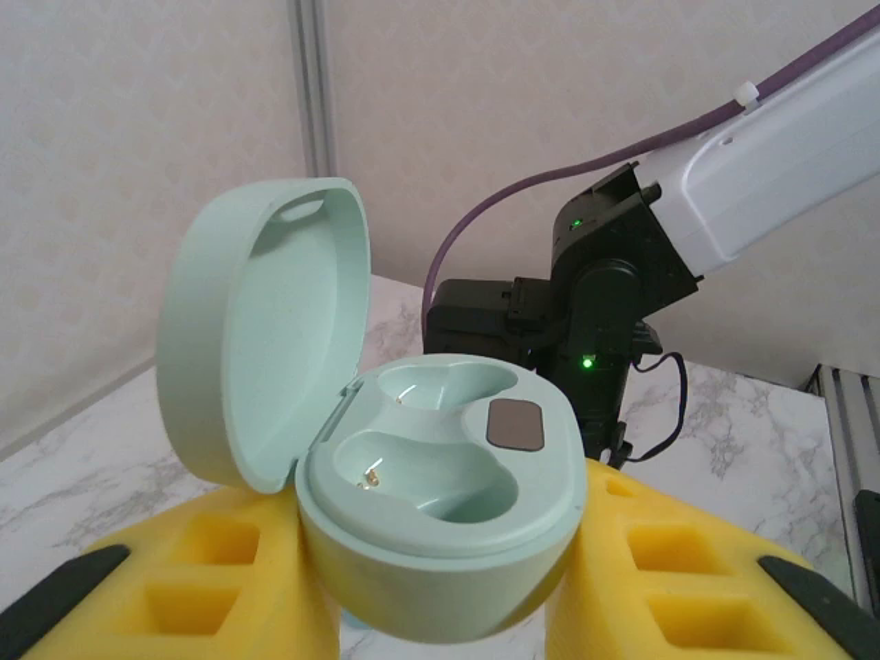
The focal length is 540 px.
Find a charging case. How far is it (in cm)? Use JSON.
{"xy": [435, 468], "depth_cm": 7.5}
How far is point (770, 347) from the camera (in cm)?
66.9
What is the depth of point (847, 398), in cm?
59.9
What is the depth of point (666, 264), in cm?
26.4
